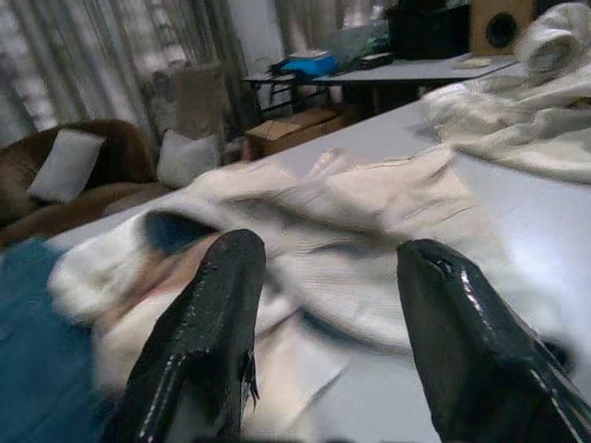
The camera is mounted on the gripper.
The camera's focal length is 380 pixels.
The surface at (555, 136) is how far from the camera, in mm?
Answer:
537
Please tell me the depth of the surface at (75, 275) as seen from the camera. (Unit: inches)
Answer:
14.3
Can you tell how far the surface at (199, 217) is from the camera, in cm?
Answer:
32.4
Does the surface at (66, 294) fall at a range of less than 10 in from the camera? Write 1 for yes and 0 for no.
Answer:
0
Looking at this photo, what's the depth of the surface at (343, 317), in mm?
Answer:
296
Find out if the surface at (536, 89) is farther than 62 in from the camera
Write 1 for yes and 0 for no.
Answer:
0
